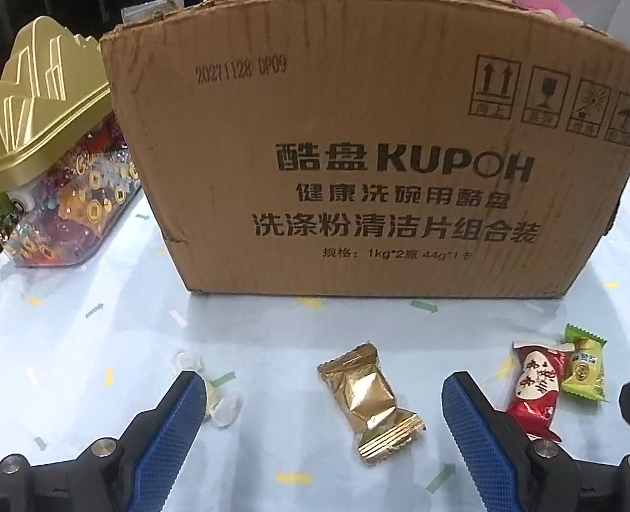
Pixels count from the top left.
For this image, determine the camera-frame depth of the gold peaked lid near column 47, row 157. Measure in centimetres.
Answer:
Along the camera's viewing axis, the gold peaked lid near column 47, row 157 is 18.3 centimetres out.
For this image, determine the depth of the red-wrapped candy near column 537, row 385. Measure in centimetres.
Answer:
Along the camera's viewing axis, the red-wrapped candy near column 537, row 385 is 13.0 centimetres out.
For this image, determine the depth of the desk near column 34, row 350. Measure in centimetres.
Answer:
Along the camera's viewing axis, the desk near column 34, row 350 is 18.1 centimetres out.
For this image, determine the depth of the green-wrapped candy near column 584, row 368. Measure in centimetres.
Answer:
Along the camera's viewing axis, the green-wrapped candy near column 584, row 368 is 13.6 centimetres out.
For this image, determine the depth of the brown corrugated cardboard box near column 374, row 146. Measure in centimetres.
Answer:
Along the camera's viewing axis, the brown corrugated cardboard box near column 374, row 146 is 12.8 centimetres out.
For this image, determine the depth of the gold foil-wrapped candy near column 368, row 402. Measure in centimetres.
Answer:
Along the camera's viewing axis, the gold foil-wrapped candy near column 368, row 402 is 14.2 centimetres out.
